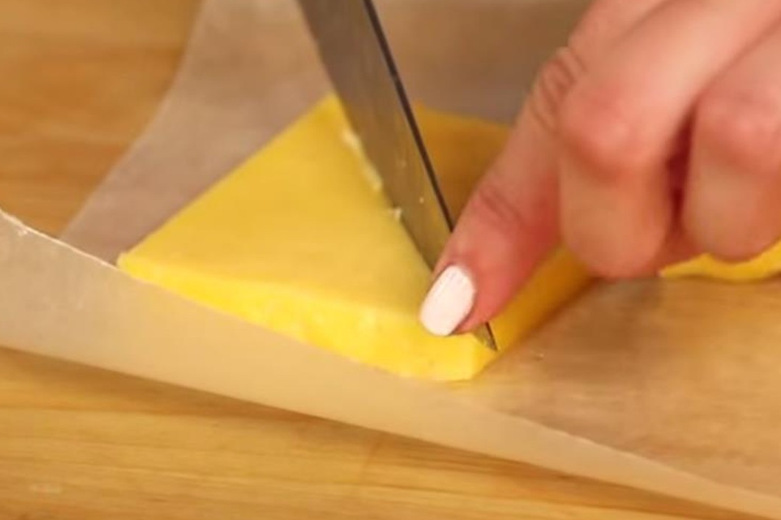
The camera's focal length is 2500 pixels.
> How far does the camera sit from the yellow cheese at (338, 247)? Roughly is fine. Answer in a sentence.
By my estimate, the yellow cheese at (338, 247) is 51 centimeters from the camera.
> Estimate the distance between the camera and the spot at pixel (696, 301). Roughly is fine. Answer in a sentence.
Relative to the camera, the spot at pixel (696, 301) sits at a depth of 50 centimeters.
> What's the depth to the spot at pixel (715, 40)? Roughly is fine. Answer in a sentence.
Seen from the camera, the spot at pixel (715, 40) lies at a depth of 42 centimeters.
> The spot at pixel (261, 286) is how far from the camera? Roughly is fine. Answer in a sentence.
The spot at pixel (261, 286) sits 49 centimeters from the camera.
> Estimate depth: the spot at pixel (189, 337). Roughly is fine. Answer in a sentence.
The distance from the camera to the spot at pixel (189, 337) is 47 centimeters.
> What is the Euclidean distance between the yellow cheese at (338, 247) and the spot at pixel (696, 301)? Roughly is fine. Answer in a sentence.
Going straight from the yellow cheese at (338, 247) to the spot at pixel (696, 301) covers 7 centimeters.
